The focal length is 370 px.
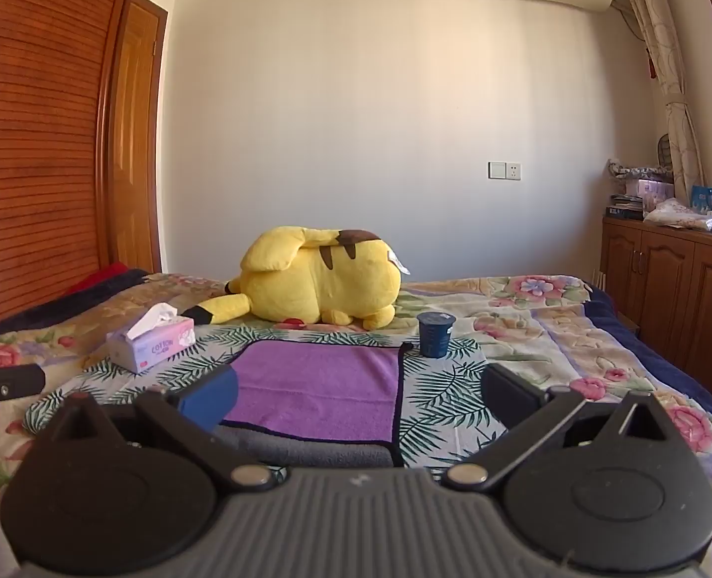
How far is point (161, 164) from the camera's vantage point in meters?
1.85

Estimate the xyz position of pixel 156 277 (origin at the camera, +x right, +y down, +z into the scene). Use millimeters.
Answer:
(-649, -36, 1076)

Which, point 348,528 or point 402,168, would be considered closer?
point 348,528

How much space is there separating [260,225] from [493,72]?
1435mm

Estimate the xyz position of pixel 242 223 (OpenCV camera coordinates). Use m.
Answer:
(-0.607, -0.344, 1.878)

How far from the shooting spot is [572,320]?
2.631 feet

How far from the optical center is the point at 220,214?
6.169ft

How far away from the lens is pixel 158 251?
6.292 ft

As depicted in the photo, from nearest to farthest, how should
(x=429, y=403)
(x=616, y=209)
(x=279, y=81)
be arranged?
(x=429, y=403)
(x=616, y=209)
(x=279, y=81)

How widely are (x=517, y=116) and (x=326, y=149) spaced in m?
0.97

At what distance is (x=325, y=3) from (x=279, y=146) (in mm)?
849

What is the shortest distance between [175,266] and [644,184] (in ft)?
8.30

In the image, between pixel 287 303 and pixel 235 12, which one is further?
pixel 235 12

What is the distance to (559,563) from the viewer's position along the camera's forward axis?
3.3cm

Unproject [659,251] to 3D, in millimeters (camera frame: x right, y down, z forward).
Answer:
(1219, -144, 1107)

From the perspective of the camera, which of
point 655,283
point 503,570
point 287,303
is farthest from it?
point 655,283

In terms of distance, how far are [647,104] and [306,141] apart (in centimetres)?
192.3

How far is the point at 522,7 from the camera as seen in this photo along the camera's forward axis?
4.490ft

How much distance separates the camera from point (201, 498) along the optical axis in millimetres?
48

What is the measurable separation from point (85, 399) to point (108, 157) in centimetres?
115.3

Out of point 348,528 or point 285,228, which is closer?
point 348,528

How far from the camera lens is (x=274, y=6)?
1540 mm

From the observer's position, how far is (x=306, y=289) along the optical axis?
812 mm
